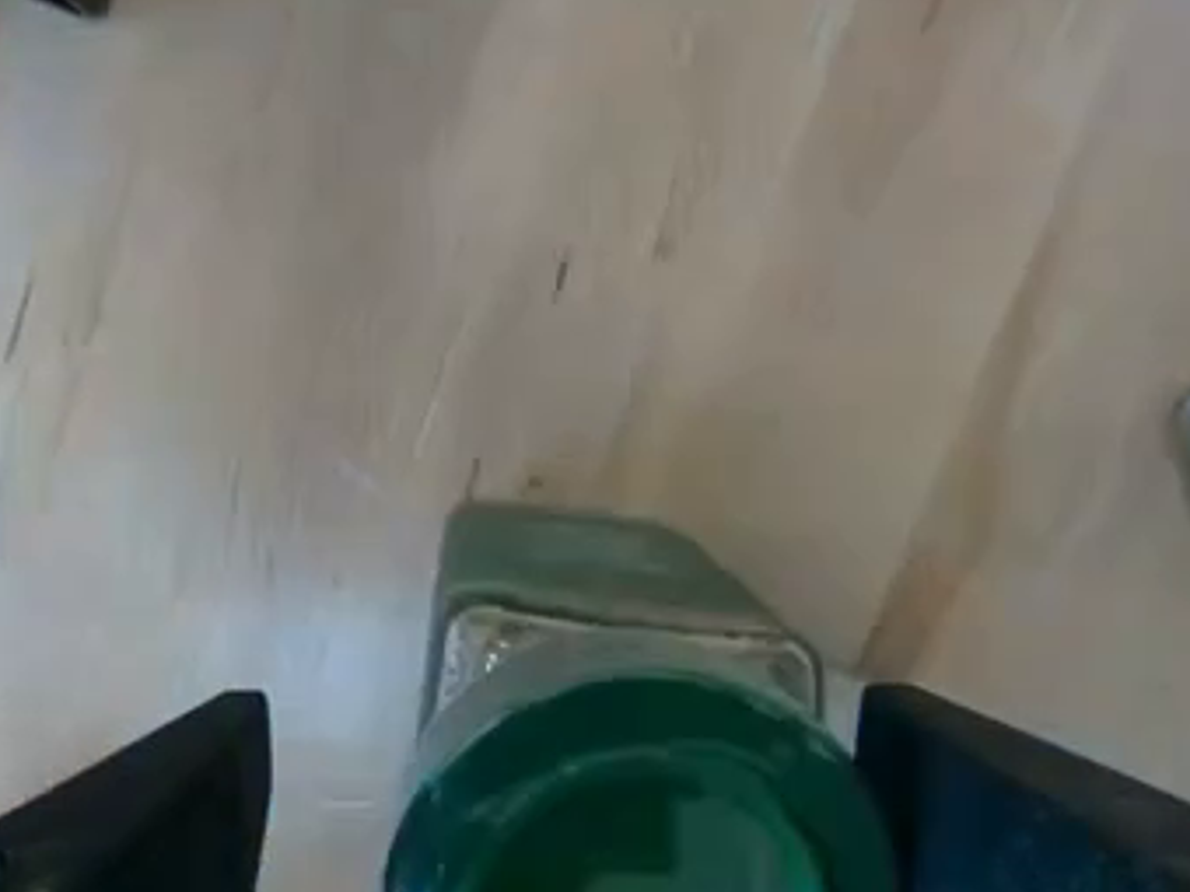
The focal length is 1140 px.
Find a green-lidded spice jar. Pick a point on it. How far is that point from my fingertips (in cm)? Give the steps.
Where the fingertips would meet: pixel (557, 738), depth ≈ 11.0 cm
Green-lidded spice jar: pixel (635, 879), depth ≈ 9.3 cm
Forward = object depth - fingertip depth = 9.3 - 11.0 = -1.7 cm
Right of the fingertips ≈ 0.5 cm
Down from the fingertips ≈ 0.9 cm
Distance = √(forward² + right² + down²) = √((-1.7)² + 0.5² + 0.9²) = 2.0 cm
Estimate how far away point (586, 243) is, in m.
0.189
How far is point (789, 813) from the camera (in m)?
0.092
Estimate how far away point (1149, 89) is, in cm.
18.3
